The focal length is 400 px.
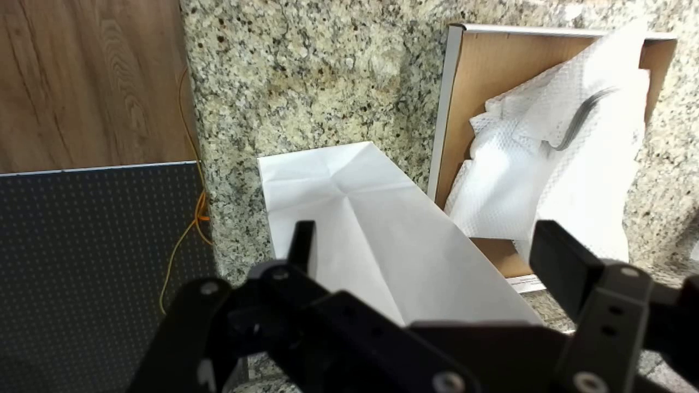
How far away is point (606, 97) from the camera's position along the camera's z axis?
45.7cm

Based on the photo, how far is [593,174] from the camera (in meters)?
0.552

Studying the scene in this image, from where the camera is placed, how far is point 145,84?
3.903 ft

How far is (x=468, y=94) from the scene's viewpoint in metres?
0.524

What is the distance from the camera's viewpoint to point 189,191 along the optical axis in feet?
4.427

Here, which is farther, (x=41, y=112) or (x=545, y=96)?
(x=41, y=112)

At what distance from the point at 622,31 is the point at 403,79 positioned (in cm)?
27.0

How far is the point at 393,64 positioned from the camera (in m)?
0.483

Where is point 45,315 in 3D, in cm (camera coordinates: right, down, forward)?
(-106.1, 41.0, 138.6)

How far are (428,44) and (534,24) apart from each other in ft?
0.488

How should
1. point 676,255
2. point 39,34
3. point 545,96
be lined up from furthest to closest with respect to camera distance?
1. point 39,34
2. point 676,255
3. point 545,96

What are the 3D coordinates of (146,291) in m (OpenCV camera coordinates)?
(-0.740, 0.341, 1.444)

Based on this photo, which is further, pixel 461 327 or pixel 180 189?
pixel 180 189

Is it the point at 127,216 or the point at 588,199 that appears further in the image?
the point at 127,216

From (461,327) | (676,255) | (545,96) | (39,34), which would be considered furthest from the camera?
(39,34)

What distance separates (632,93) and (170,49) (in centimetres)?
114.4

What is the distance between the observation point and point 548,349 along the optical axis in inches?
3.48

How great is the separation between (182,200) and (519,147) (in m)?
1.153

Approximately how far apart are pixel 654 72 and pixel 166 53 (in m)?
1.169

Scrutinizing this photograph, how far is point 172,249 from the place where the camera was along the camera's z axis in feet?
4.614

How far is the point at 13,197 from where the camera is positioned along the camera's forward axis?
120.5 cm

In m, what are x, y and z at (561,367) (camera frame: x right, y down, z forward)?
(0.038, 0.031, 0.073)

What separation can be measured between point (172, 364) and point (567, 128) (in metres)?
0.512
